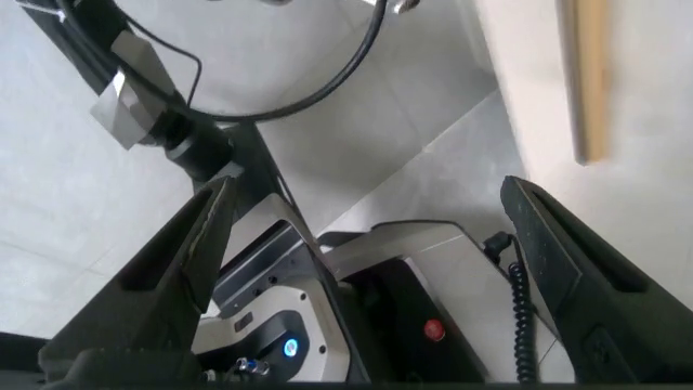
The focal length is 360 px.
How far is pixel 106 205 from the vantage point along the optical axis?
2.304 feet

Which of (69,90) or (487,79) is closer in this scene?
(69,90)

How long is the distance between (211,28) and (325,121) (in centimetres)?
30.5

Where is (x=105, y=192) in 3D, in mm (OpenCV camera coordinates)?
(-469, -1, 686)

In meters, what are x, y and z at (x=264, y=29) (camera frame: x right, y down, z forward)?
(-0.150, -0.300, 0.650)

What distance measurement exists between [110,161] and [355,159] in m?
0.540

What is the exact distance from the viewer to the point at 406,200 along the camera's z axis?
36.75 inches

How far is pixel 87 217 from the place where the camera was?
2.305 ft

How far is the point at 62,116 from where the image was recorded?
58.3cm

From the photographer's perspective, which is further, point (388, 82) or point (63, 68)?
point (388, 82)

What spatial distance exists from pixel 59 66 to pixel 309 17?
412mm

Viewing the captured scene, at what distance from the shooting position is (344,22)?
0.682 meters

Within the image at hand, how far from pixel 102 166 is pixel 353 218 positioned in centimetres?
62.3

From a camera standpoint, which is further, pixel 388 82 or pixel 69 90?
pixel 388 82

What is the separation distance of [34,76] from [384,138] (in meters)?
0.687

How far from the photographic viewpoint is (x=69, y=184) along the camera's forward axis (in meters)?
0.652

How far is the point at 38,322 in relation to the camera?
2.673 feet

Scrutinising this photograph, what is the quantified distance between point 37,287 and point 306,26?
0.790 meters

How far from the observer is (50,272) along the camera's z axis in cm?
74.7

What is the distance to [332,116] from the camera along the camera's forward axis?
821 millimetres

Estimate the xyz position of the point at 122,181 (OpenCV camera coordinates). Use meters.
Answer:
(-0.434, -0.022, 0.686)
